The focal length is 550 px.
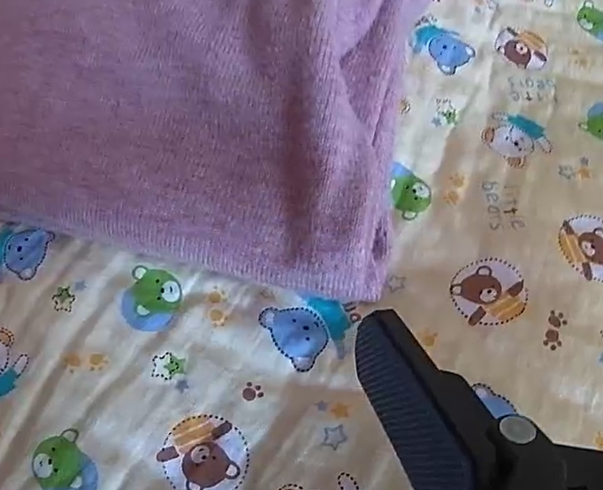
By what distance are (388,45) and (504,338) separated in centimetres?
12.0

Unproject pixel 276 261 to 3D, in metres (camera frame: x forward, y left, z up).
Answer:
(0.178, 0.008, -0.005)

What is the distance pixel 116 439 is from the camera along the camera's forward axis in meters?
0.18

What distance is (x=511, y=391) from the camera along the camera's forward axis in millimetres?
175

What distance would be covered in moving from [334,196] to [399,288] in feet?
0.19

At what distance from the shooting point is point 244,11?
19.5 cm

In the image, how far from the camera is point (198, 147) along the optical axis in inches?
7.42

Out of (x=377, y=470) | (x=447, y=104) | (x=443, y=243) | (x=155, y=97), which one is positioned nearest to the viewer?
(x=377, y=470)

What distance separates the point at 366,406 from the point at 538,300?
7.6 centimetres

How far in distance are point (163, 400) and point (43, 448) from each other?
1.89 inches

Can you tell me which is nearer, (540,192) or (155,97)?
(155,97)

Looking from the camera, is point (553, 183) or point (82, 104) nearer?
point (82, 104)

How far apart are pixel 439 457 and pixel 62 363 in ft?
0.52

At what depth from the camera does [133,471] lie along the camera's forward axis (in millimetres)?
173

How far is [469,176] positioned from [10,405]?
214 millimetres

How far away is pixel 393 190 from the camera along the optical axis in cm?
24.1

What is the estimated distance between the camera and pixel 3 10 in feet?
0.70

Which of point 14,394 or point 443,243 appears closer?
point 14,394

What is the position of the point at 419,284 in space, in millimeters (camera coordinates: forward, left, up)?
(212, -47, -16)

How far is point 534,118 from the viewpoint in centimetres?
25.0

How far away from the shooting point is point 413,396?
0.09 meters

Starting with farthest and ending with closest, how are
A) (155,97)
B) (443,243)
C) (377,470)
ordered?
1. (443,243)
2. (155,97)
3. (377,470)

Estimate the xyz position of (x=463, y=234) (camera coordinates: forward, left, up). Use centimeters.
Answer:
(22.2, -6.9, 0.3)
